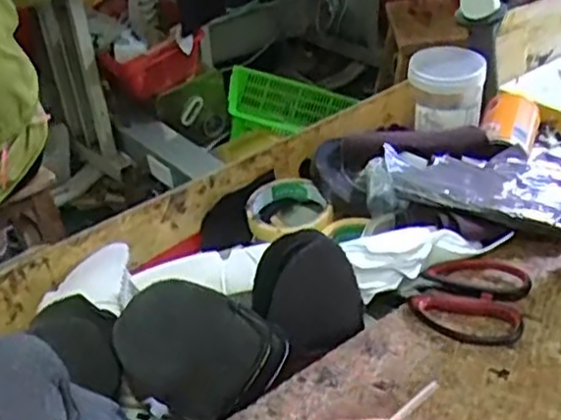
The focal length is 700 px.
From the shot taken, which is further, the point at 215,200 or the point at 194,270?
the point at 215,200

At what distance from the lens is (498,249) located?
2.050 ft

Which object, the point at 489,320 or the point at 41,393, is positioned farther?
the point at 489,320

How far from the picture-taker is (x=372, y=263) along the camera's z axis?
58.9 cm

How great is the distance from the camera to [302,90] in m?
2.20

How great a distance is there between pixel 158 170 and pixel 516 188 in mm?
1351

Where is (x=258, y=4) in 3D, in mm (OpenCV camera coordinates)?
(-81, -769, 2609)

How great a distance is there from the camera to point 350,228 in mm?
709

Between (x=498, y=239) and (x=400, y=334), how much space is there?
13.7 centimetres

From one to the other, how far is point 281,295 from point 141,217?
0.19m

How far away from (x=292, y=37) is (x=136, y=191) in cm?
98.4

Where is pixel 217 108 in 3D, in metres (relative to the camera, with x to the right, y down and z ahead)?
(-0.190, -0.307, 2.112)

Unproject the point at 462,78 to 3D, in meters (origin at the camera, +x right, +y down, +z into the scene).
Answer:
(0.197, -0.143, 0.753)

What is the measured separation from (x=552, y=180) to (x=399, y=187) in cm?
17.3

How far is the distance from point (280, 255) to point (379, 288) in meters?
0.10

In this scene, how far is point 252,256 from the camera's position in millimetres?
610

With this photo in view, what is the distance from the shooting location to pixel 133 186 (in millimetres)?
2105

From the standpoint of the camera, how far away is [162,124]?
6.578 ft

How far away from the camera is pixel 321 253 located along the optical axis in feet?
1.83

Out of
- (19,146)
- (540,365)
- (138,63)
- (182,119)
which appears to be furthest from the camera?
(182,119)

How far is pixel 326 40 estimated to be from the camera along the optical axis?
2.68 meters

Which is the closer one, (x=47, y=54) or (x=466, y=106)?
(x=466, y=106)

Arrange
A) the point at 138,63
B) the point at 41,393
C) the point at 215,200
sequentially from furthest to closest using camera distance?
the point at 138,63
the point at 215,200
the point at 41,393
